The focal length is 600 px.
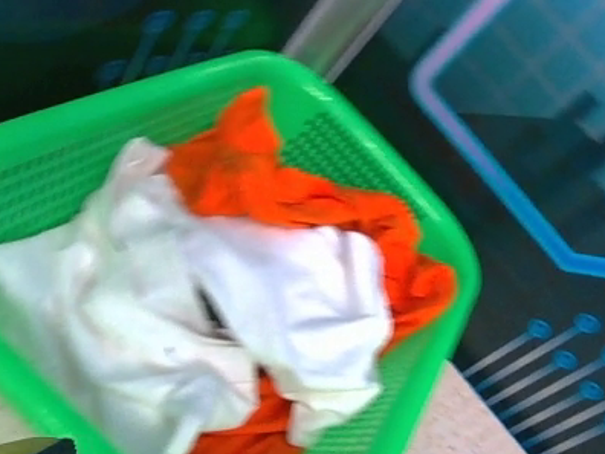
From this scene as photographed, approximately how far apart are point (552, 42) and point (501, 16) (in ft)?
0.150

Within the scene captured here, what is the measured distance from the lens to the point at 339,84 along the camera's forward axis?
565 mm

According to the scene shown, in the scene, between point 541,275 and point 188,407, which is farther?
point 541,275

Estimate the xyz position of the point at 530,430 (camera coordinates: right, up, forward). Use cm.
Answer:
(22.6, -20.1, 56.0)

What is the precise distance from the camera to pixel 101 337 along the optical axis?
1.091 feet

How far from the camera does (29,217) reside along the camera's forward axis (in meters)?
0.352

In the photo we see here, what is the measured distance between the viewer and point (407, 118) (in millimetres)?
540

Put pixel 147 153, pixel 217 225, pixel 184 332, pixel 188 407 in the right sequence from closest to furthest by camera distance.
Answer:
1. pixel 188 407
2. pixel 184 332
3. pixel 217 225
4. pixel 147 153

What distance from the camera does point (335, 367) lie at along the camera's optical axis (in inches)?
13.82

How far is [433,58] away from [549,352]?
0.286 metres

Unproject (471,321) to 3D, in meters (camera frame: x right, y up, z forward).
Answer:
(0.164, -0.092, 0.562)

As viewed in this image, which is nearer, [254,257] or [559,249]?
[254,257]

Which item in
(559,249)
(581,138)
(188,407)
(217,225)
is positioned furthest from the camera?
(559,249)

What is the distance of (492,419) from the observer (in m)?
0.549

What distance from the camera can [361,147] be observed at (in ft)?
1.737

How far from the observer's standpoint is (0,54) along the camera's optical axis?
34.1 centimetres

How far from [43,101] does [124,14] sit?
0.078m

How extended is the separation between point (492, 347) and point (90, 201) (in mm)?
384

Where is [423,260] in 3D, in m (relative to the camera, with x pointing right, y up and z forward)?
(0.098, -0.027, 0.471)

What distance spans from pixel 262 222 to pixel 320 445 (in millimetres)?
144

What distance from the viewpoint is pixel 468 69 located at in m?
0.497

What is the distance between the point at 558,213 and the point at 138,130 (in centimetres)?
34.0

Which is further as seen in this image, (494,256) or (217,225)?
(494,256)
